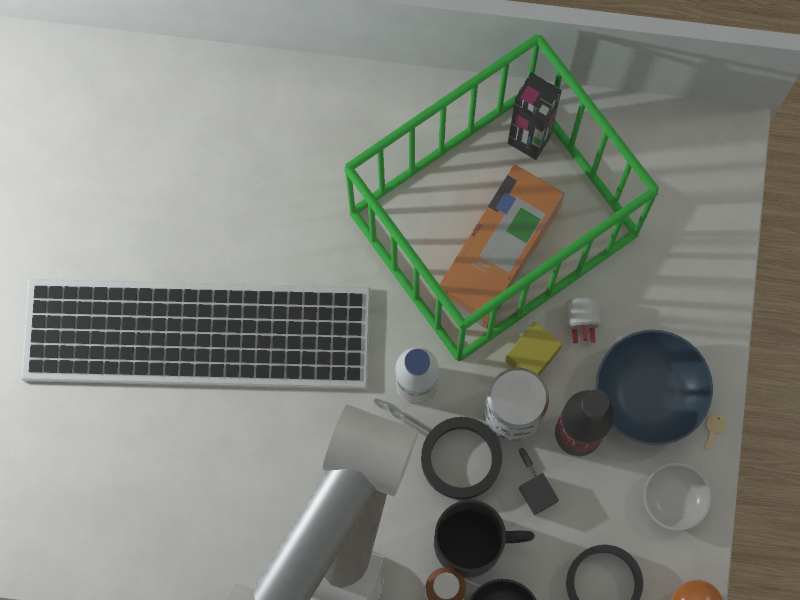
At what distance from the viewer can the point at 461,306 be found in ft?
7.846

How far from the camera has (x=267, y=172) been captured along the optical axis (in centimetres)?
247.5

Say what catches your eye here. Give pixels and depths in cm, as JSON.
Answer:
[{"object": "bottle", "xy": [417, 375], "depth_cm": 227.0}, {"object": "block", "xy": [534, 350], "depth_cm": 237.6}]

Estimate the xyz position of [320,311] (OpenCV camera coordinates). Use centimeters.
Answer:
(-10.0, 1.4, 241.8)

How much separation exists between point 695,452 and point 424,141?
0.527m

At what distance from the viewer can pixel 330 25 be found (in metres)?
2.402

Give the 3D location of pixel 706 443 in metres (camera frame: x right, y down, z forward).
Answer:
(0.382, 0.179, 2.395)

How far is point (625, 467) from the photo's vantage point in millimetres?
2391

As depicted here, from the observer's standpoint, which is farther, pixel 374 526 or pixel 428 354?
pixel 428 354

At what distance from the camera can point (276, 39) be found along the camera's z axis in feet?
8.128

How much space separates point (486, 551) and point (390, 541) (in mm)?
119

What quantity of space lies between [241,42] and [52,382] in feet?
1.656

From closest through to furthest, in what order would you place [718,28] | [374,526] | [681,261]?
[374,526] < [718,28] < [681,261]

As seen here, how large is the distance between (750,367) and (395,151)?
1.077m

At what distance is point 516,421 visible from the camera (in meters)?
2.293

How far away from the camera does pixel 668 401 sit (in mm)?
2404

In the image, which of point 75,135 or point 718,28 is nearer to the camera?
point 718,28

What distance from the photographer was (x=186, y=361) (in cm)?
240.8
